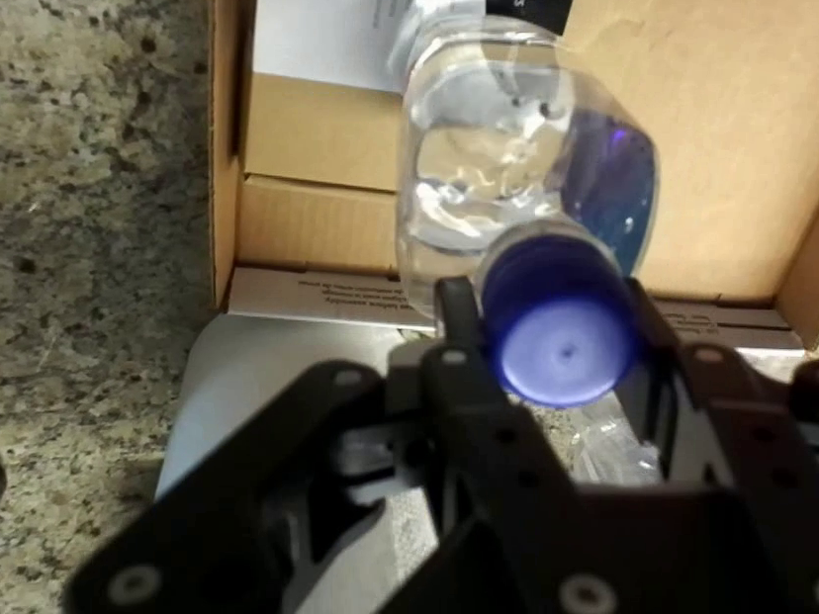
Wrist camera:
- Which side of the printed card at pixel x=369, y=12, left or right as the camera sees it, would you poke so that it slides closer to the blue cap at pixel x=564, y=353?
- Left.
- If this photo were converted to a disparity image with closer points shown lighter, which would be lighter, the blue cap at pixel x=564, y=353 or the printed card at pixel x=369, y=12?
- The blue cap.
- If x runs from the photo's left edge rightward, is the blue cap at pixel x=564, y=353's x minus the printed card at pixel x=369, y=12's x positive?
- Yes.
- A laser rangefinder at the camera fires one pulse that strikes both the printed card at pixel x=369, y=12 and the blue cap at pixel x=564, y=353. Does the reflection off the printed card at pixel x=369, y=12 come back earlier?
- No.
